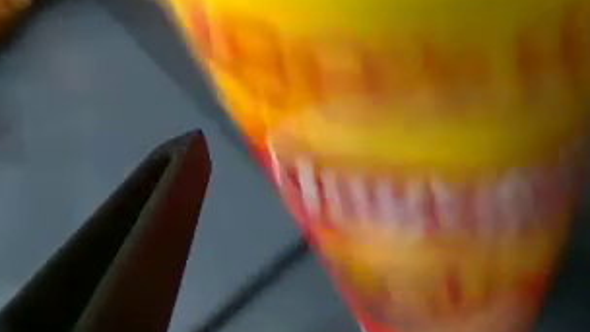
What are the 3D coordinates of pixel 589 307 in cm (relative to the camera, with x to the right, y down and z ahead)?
(10.6, 5.2, 21.7)

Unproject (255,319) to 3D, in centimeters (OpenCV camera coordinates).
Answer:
(-1.4, 5.8, 24.5)

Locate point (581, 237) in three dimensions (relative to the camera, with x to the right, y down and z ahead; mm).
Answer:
(109, 28, 230)

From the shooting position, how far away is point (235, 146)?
28.5cm

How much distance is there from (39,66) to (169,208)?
0.814 feet

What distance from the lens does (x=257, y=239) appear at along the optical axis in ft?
0.86

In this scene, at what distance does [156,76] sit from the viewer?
31.3 cm

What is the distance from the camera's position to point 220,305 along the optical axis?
0.826 feet

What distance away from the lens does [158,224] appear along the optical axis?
4.07 inches

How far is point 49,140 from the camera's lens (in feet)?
1.01

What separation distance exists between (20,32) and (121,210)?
0.27 m

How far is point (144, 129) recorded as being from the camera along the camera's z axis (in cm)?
30.0

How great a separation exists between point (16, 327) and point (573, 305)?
0.19 metres

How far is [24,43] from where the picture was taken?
337 mm

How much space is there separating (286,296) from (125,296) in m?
0.16

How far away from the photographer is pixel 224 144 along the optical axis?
0.940 feet
